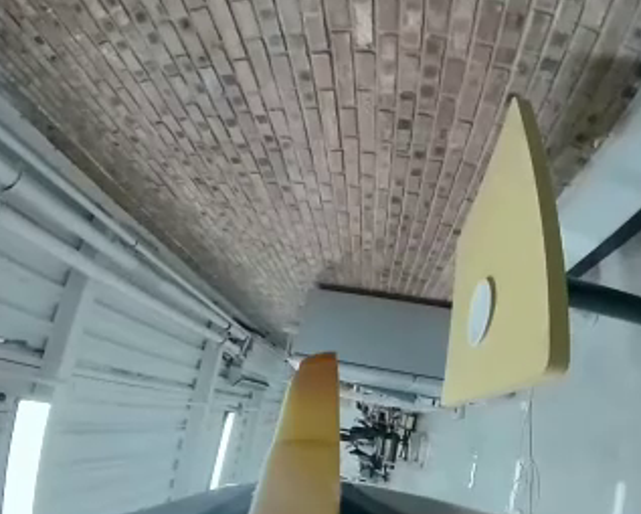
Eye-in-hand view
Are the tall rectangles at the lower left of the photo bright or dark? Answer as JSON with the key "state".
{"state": "bright"}
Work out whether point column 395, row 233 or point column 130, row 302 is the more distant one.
point column 130, row 302
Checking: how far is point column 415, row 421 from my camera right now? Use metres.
4.45
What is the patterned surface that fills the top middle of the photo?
It is a surface of brownish bricks.
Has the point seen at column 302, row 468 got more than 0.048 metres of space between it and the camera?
yes
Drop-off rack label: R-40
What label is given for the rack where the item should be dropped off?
The drop-off rack label is R-40.
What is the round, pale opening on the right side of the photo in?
It is in a flat yellow panel with a pointed top.
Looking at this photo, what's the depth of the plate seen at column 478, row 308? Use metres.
0.70
